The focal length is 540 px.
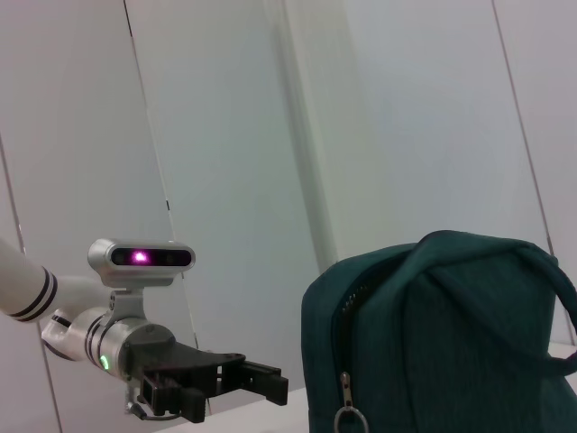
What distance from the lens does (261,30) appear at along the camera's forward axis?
148.0cm

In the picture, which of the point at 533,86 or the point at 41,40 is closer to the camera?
the point at 533,86

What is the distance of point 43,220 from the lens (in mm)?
1395

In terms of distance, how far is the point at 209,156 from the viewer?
146.3 cm

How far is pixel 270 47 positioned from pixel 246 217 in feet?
1.525

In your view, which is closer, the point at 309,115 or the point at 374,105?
the point at 374,105

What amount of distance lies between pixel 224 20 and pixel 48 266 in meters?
0.794

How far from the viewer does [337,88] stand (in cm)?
112.5

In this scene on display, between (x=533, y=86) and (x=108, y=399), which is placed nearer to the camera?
(x=533, y=86)

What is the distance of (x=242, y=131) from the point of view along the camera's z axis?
1.468 meters

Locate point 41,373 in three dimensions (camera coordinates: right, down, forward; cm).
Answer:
(-62.5, 38.6, 136.4)

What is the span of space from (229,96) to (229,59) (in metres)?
0.100

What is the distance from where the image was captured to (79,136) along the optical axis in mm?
1429

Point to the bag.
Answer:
(433, 334)

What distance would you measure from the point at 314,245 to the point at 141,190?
0.481 meters

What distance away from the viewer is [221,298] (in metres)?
1.449

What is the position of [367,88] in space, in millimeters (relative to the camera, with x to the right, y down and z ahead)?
(134, -238, 1007)

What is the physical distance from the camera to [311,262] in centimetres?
146.0
